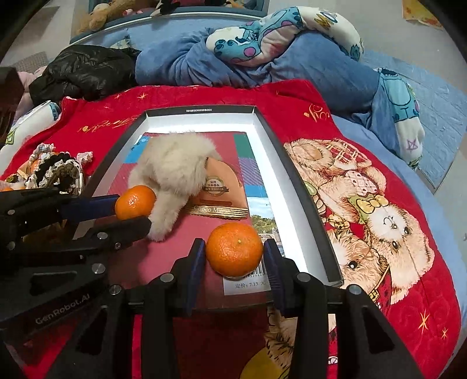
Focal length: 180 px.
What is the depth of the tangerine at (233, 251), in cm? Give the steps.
True span ~ 3.7 cm
Edge pixels: (229, 277), (238, 222)
Apparent span = sqrt((238 - 229)**2 + (277 - 222)**2) = 56 px
Depth = focal length * true span / apparent span = 180 * 3.7 / 56 = 11.9 cm
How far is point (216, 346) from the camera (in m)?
0.094
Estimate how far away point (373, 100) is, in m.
0.388
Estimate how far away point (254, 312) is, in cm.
11.4
